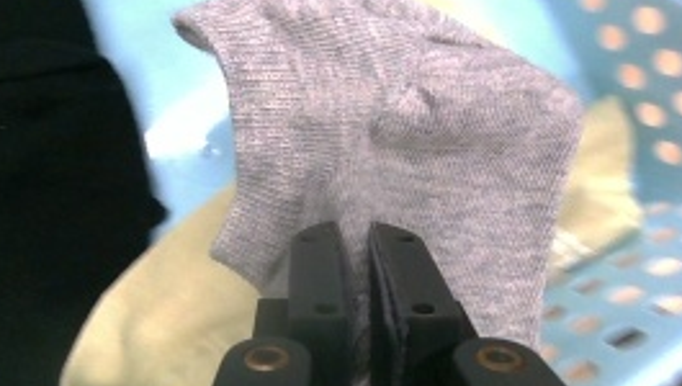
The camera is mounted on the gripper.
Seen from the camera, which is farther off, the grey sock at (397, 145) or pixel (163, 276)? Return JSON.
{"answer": "pixel (163, 276)"}
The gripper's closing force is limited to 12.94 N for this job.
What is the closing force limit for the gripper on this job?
12.94 N
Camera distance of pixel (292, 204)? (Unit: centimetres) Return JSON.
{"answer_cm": 12.8}
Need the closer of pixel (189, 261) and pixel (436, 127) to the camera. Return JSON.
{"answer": "pixel (436, 127)"}
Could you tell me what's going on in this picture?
A black two-fingered gripper is positioned at a piece of grey ribbed knit fabric that looks like a sock. Beneath and beside it are a pale yellow cloth and something black. They appear to be in a light blue plastic container with round holes in its side.
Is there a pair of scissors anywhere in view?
No, there isn't.
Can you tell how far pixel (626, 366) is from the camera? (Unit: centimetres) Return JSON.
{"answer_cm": 13.5}
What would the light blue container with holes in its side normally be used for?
It would normally be used for holding or carrying things such as laundry.
